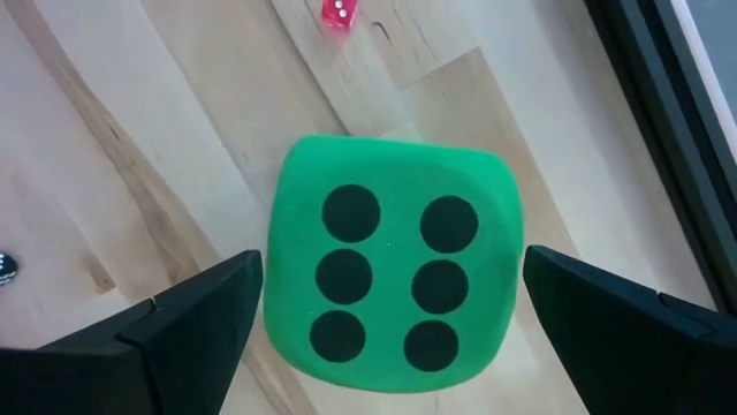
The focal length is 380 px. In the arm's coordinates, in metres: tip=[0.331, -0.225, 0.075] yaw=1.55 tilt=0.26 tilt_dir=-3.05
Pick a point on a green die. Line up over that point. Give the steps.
Green die: at (395, 232)
Where the gripper would land: (402, 270)
Gap right in the picture ≈ -0.002 m
Gap up in the picture ≈ 0.012 m
Picture right, in the arm's axes = (cos(yaw), sin(yaw)) = (cos(1.55), sin(1.55)) = (0.021, 1.000)
Picture up, in the arm's axes = (-sin(yaw), cos(yaw)) = (-1.000, 0.021)
Move = gap right × picture right + gap up × picture up = -0.002 × (0.021, 1.000) + 0.012 × (-1.000, 0.021) = (-0.012, -0.002) m
Target = tip + move = (0.331, -0.225) + (-0.012, -0.002) = (0.319, -0.227) m
Length of the move = √((-0.012)² + (-0.002)²) = 0.012 m
Lined up already (within 0.02 m)? 0.012 < 0.02, so yes
